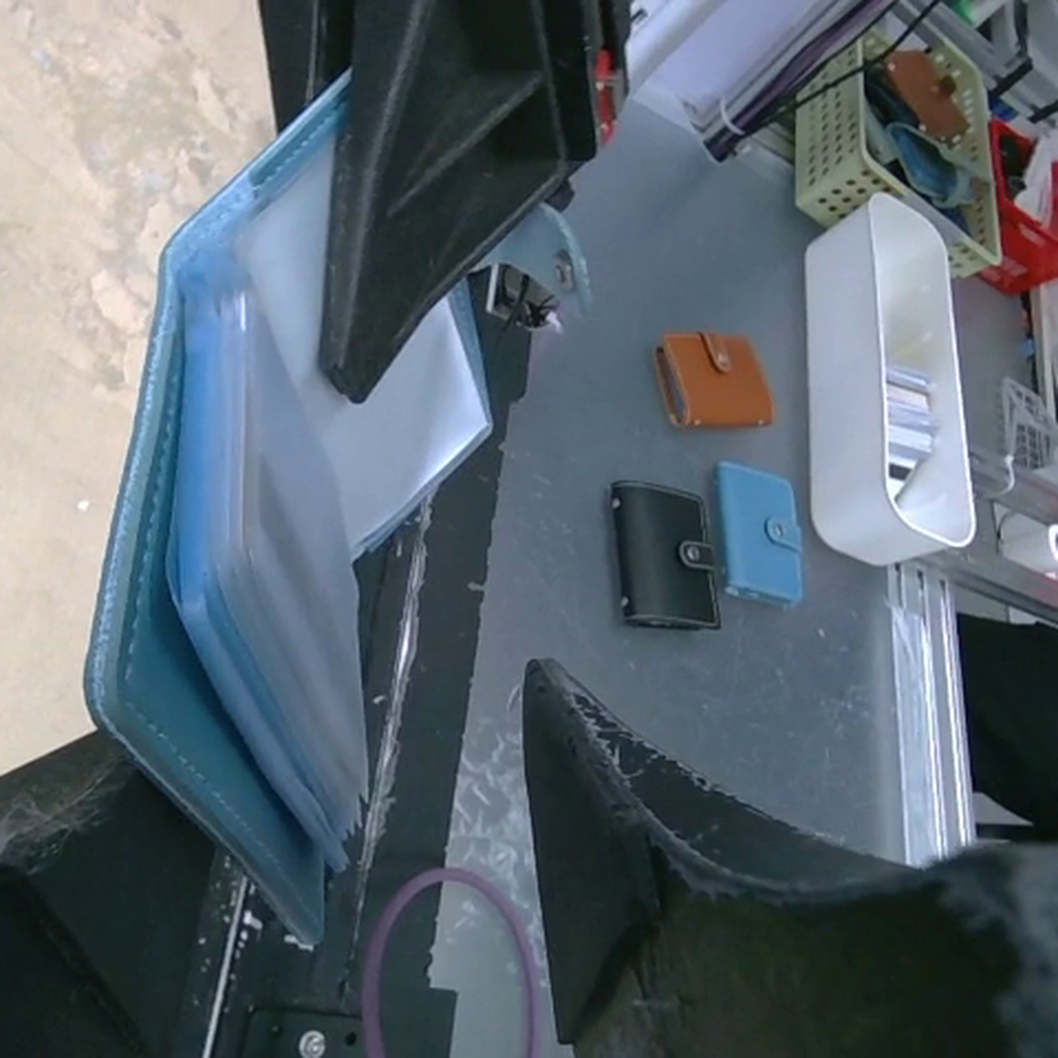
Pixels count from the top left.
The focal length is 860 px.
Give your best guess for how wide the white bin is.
The width of the white bin is 13.2 centimeters.
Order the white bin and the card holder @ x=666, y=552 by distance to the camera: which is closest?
Of the white bin and the card holder @ x=666, y=552, nearest the camera position is the card holder.
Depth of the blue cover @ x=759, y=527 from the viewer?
Relative to the camera, the blue cover @ x=759, y=527 sits at a depth of 67.0 centimeters.
